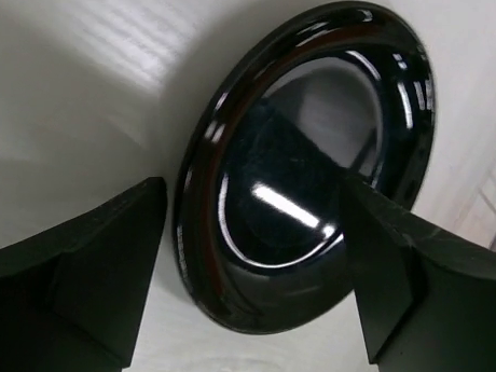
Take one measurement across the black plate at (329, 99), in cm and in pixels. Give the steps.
Actual size ≈ 14.1 cm
Edges: (200, 306), (405, 22)
Size in the image = √((405 − 200)² + (306 − 22)²) = 350 px
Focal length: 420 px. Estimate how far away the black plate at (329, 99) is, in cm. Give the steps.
Distance from the camera = focal length × actual size ÷ size in the image = 420 × 14.1 ÷ 350 = 16.9 cm
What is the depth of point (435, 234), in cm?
9.0
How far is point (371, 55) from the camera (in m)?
0.178
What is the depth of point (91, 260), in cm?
8.9
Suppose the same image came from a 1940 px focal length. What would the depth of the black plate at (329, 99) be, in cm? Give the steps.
Distance from the camera = focal length × actual size ÷ size in the image = 1940 × 14.1 ÷ 350 = 78.2 cm
